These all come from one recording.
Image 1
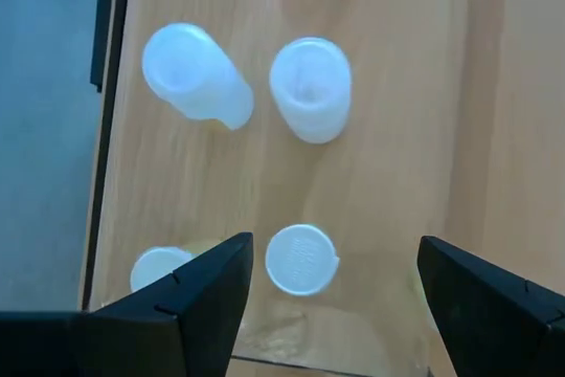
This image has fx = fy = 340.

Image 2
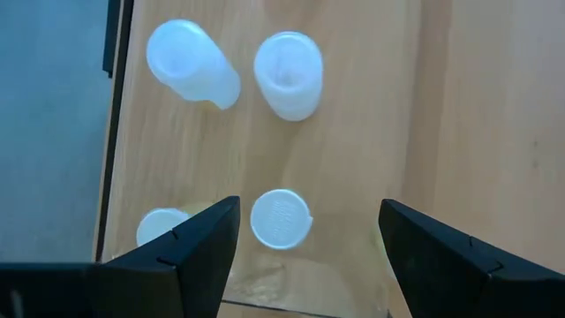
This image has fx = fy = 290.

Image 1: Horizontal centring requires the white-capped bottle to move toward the right.
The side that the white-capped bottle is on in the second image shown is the left.
